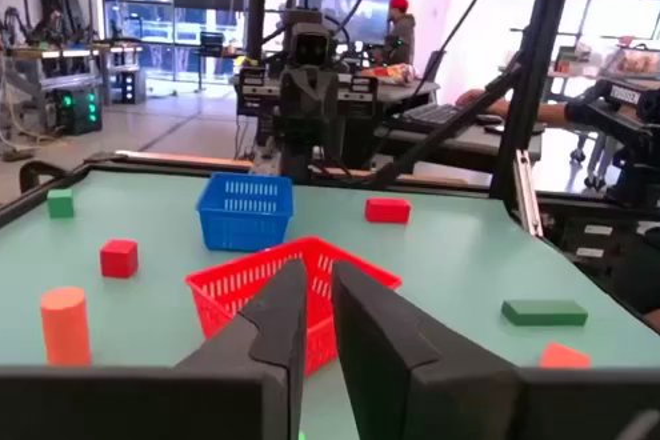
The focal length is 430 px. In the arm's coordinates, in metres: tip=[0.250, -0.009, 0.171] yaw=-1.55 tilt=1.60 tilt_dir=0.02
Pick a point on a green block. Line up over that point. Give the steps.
Green block: at (526, 312)
Going straight down, the gripper lands: below the picture
Gap right in the picture ~ 0.239 m
Gap up in the picture ~ 0.266 m
Picture right, in the arm's axes = (cos(yaw), sin(yaw)) = (cos(-1.55), sin(-1.55)) = (0.021, -1.000)
Picture up, in the arm's axes = (-sin(yaw), cos(yaw)) = (1.000, 0.021)
Move = gap right * picture right + gap up * picture up = 0.239 * (0.021, -1.000) + 0.266 * (1.000, 0.021) = (0.271, -0.233) m
Target = tip + move = (0.250, -0.009) + (0.271, -0.233) = (0.521, -0.242) m
Distance to move = sqrt(0.271**2 + (-0.233)**2) = 0.357 m
Lined up before moving (within 0.02 m)? 0.357 >= 0.02, so no
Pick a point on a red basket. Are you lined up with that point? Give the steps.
Red basket: at (227, 284)
Going straight down, the gripper lands: below the picture
Gap right in the picture ~ -0.048 m
Gap up in the picture ~ 0.240 m
Picture right, in the arm's axes = (cos(yaw), sin(yaw)) = (cos(-1.55), sin(-1.55)) = (0.021, -1.000)
Picture up, in the arm's axes = (-sin(yaw), cos(yaw)) = (1.000, 0.021)
Move = gap right * picture right + gap up * picture up = -0.048 * (0.021, -1.000) + 0.240 * (1.000, 0.021) = (0.239, 0.053) m
Target = tip + move = (0.250, -0.009) + (0.239, 0.053) = (0.489, 0.044) m
Distance to move = sqrt(0.239**2 + 0.053**2) = 0.245 m
Lined up (within 0.02 m)? 0.245 >= 0.02, so no
